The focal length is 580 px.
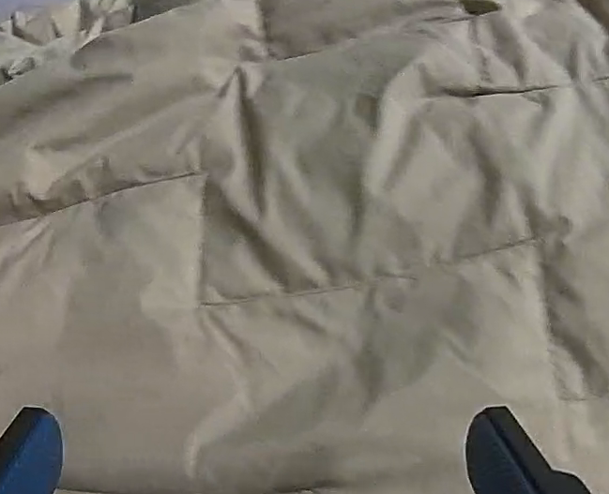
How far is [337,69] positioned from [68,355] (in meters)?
0.16

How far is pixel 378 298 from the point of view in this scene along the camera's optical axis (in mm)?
195

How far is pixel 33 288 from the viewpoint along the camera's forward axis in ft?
0.77

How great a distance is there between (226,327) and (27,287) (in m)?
0.10

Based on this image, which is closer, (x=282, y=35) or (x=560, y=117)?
(x=560, y=117)

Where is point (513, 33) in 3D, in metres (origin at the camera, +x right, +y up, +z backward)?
(0.090, 0.091, -0.225)

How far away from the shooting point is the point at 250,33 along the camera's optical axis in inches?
10.34

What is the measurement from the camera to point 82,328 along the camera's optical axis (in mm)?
219

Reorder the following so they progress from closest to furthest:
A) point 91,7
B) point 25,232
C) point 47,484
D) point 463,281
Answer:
point 47,484
point 463,281
point 25,232
point 91,7

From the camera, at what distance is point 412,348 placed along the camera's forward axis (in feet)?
0.61

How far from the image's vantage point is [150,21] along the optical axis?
0.27 m

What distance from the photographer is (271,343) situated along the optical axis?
0.20 metres

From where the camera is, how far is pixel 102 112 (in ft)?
0.85

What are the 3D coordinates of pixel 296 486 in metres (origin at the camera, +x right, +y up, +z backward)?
(-0.002, -0.078, -0.180)

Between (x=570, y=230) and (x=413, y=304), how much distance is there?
62 millimetres

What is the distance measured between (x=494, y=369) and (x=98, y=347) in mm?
146

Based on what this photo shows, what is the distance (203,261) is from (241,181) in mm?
35

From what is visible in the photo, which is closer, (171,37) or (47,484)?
(47,484)

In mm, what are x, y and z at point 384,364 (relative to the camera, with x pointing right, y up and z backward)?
(26, -38, -186)

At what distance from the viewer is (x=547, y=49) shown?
0.22 metres

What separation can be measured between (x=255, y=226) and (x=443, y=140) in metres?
0.08

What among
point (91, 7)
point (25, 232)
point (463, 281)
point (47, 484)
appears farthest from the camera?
point (91, 7)

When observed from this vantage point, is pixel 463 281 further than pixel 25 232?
No
